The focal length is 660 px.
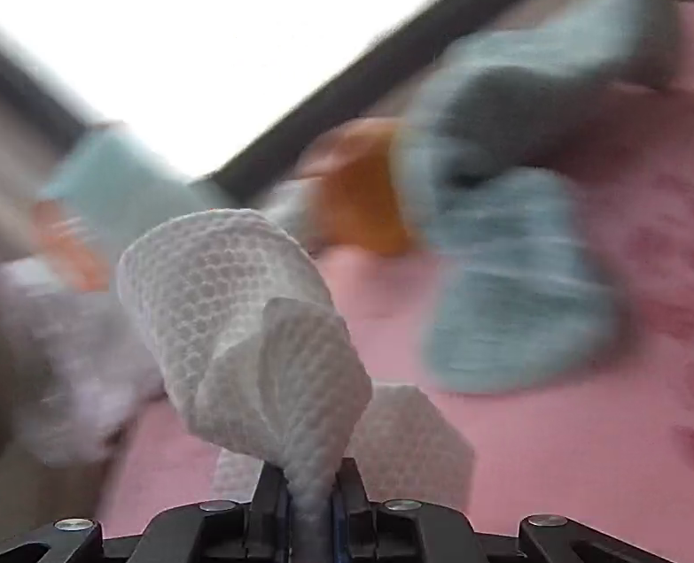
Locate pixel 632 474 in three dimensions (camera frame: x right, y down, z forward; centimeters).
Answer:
(9.0, 5.8, 18.7)

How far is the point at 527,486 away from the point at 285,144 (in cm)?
42.4

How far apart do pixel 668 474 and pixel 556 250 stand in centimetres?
9.1

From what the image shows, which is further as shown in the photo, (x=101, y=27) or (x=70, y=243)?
(x=101, y=27)

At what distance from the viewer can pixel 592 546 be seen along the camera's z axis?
7.9cm

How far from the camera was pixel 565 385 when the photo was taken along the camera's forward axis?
0.755 ft

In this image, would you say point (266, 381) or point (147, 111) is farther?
point (147, 111)

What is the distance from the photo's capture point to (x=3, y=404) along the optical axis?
0.635m

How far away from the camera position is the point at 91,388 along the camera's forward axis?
0.385m

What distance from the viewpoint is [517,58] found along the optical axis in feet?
0.989

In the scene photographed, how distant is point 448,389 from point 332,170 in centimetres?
13.8

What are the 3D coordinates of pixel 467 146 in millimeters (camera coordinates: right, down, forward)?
(52, -58, 276)

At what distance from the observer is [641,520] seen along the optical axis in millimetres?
174

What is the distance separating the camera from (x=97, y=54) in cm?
54.4

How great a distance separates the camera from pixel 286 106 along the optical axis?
57.1 cm

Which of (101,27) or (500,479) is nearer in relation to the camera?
(500,479)
